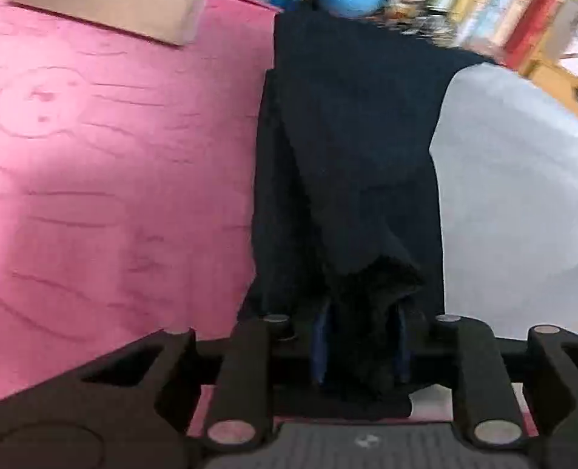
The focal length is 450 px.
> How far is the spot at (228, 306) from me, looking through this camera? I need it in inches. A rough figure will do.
Around 7 inches.
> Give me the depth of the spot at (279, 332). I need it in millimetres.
That's 101 millimetres.
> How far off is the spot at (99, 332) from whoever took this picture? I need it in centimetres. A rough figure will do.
It's about 15 centimetres away.
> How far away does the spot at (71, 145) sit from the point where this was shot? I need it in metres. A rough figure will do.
The depth is 0.20 metres.
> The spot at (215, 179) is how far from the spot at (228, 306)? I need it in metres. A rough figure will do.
Looks like 0.08 metres.
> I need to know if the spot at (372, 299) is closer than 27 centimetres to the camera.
Yes
